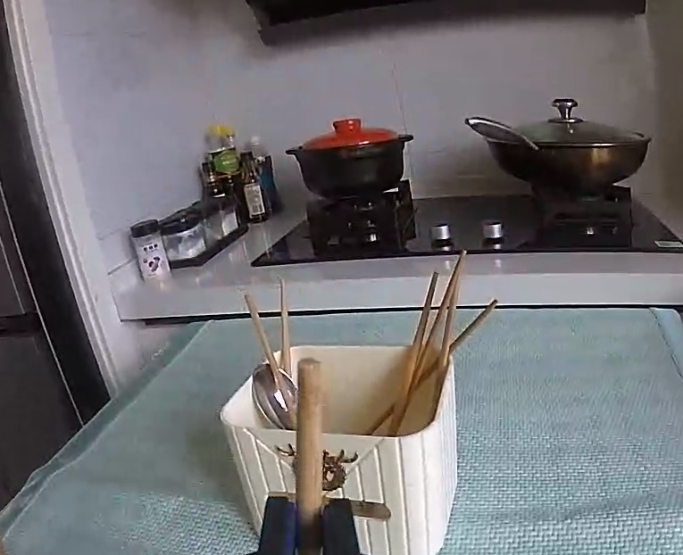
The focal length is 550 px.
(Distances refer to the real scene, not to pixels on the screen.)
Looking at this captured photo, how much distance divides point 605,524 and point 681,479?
0.351ft

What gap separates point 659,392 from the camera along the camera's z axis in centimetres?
54.2

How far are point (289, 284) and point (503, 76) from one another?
76.3 centimetres

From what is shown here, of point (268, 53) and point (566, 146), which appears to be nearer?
point (566, 146)

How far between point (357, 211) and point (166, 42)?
2.063 ft

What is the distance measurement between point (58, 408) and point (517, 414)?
94.5 cm

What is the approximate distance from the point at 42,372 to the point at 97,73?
62.3 cm

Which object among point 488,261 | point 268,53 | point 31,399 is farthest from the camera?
point 268,53

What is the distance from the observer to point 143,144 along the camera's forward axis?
3.585 ft

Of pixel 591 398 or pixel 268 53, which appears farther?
pixel 268 53

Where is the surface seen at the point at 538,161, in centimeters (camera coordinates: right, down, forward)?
(33.8, -20.9, 89.2)

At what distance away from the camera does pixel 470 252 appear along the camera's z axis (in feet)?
2.889

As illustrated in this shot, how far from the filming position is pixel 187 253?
1061 millimetres

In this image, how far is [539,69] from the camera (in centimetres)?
117.7

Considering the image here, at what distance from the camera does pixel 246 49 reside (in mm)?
1331

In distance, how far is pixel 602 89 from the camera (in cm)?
114.8

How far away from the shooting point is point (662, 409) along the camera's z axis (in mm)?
511

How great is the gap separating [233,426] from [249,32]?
1.208 m

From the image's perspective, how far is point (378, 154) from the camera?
40.68 inches

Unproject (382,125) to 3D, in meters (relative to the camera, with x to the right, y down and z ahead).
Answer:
(0.103, -0.379, 1.324)

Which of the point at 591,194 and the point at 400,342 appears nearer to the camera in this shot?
the point at 400,342

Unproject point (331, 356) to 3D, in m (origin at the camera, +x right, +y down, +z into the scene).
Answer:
(-0.009, 0.069, 0.478)

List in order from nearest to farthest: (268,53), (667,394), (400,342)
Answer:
(667,394), (400,342), (268,53)
